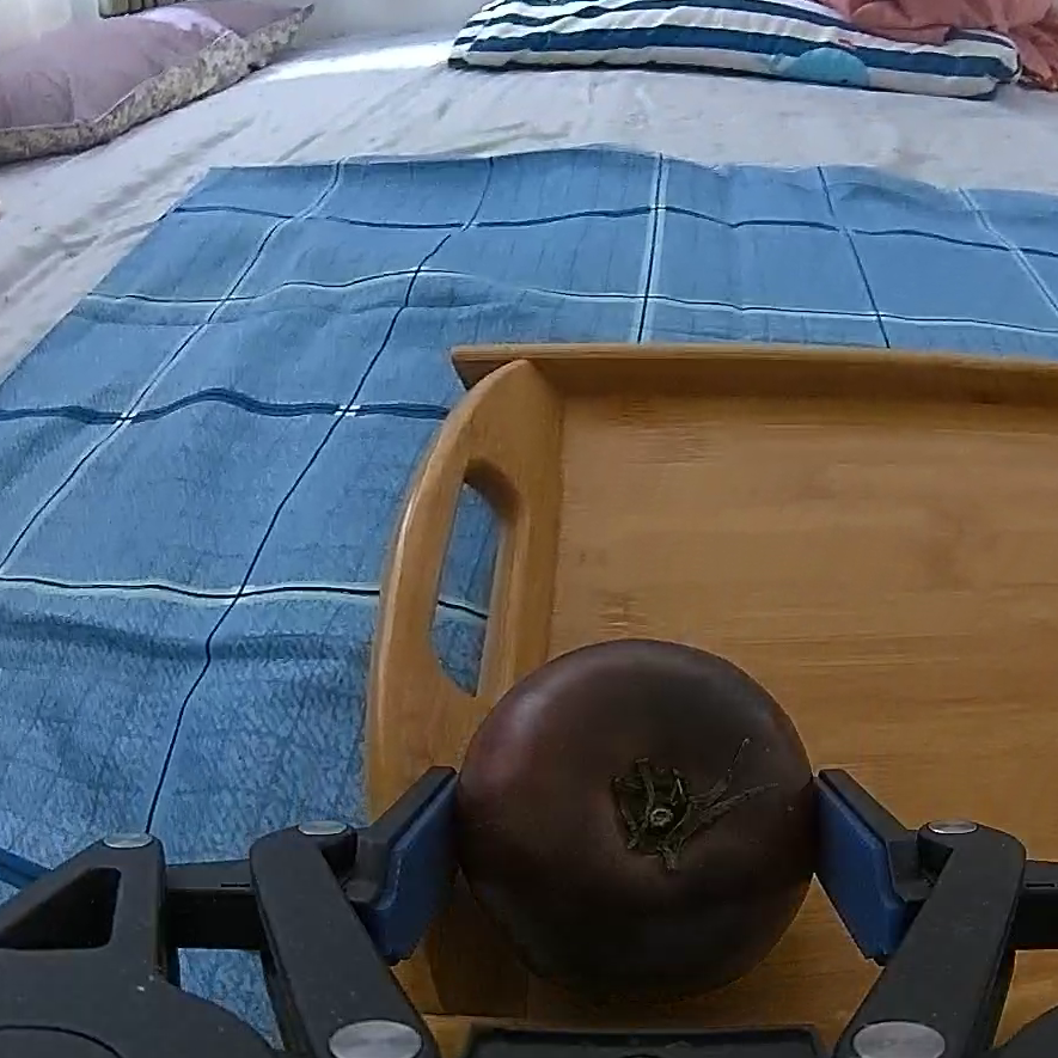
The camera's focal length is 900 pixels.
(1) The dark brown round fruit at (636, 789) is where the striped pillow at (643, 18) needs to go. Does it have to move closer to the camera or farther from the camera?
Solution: closer
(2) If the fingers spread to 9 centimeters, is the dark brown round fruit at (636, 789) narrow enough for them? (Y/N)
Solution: Y
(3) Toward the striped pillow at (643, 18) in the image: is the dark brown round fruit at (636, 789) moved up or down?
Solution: up
